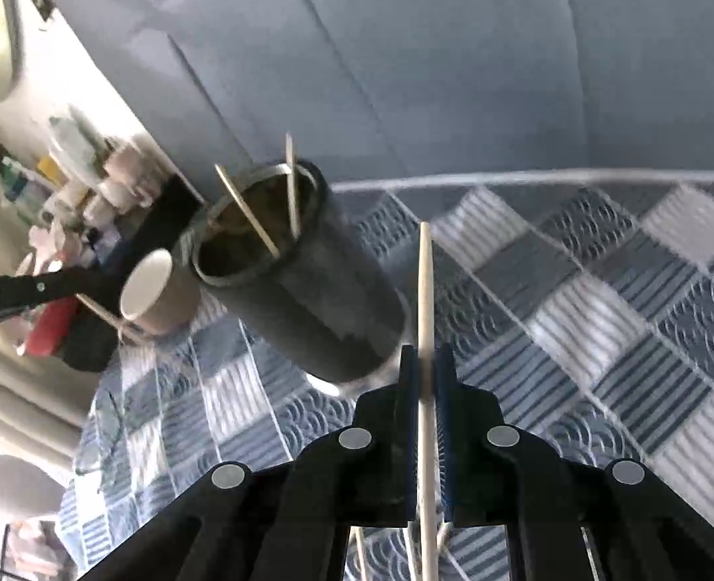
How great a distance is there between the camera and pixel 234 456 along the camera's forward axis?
0.355 metres

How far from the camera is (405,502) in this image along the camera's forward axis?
0.071m

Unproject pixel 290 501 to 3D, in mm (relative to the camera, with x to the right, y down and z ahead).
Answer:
(-13, 38, 66)

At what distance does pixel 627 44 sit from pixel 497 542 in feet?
1.212

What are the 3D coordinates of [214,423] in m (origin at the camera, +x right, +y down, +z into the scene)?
(-0.148, 0.136, 0.386)

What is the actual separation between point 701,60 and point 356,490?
1.152 feet

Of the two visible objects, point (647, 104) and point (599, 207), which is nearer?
point (647, 104)

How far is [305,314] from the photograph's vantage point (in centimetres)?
25.3

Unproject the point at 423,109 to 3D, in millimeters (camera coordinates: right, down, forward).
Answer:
(59, -168, 351)

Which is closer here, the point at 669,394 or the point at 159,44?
the point at 669,394

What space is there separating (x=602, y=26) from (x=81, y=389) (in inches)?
29.97

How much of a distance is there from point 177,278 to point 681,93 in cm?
55.4

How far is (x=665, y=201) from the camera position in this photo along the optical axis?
29.0cm

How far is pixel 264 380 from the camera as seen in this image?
388 millimetres

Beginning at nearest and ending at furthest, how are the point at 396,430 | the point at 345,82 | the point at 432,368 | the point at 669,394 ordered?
the point at 396,430, the point at 432,368, the point at 669,394, the point at 345,82

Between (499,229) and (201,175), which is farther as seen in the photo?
(201,175)

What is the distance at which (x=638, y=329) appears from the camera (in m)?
0.253

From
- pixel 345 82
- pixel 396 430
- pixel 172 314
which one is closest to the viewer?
pixel 396 430

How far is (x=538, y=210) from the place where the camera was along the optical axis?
353mm

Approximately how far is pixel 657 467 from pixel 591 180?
0.892 feet

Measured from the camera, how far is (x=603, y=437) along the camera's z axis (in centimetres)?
22.9

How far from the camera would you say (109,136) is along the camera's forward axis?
588 millimetres

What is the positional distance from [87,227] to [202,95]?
0.407 m
